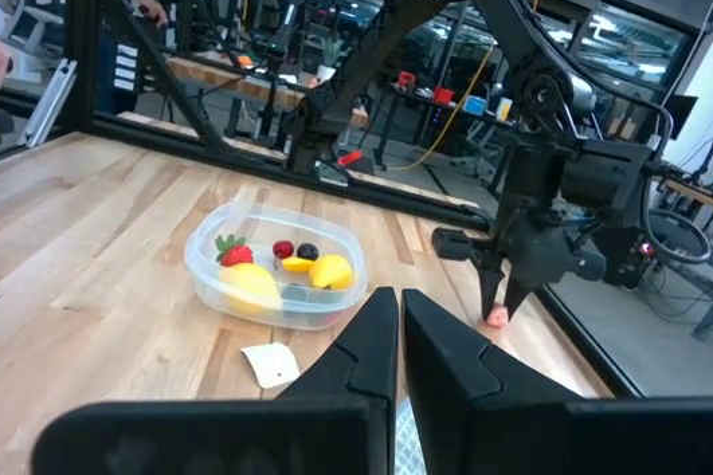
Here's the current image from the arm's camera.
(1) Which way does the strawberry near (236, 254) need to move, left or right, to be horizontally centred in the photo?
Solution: right
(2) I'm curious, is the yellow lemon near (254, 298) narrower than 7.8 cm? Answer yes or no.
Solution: Yes
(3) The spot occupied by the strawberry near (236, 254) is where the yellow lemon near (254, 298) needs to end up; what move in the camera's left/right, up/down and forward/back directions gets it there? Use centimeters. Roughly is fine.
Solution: left: 3, then up: 4, then forward: 5
